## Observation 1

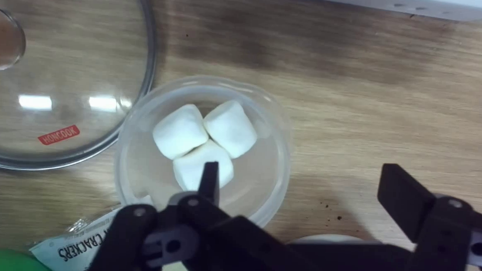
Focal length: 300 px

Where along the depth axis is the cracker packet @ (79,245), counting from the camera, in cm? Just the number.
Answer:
22.0
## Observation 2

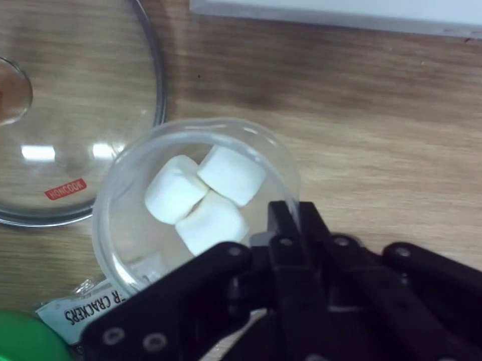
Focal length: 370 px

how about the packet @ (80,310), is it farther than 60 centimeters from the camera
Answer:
No.
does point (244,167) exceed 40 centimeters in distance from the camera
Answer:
No.
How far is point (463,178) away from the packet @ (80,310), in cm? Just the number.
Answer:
26.2
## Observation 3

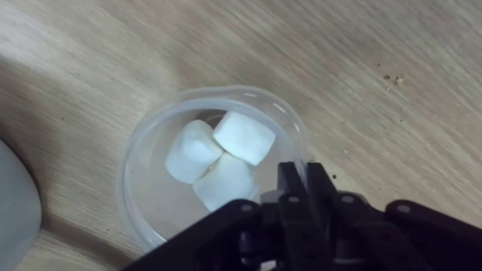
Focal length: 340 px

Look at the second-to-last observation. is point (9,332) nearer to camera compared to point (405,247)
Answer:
No.
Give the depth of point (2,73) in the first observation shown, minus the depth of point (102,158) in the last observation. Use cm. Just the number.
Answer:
-4.2
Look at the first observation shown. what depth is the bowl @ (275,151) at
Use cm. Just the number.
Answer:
21.5
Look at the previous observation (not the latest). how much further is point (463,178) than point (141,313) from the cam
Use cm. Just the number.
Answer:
14.6
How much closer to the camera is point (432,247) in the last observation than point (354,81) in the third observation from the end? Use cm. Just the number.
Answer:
10.5
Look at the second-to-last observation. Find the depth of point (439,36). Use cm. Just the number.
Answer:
20.8
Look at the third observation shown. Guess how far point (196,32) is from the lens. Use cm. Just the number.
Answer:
18.8
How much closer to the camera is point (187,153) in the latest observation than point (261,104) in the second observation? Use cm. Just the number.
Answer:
4.1
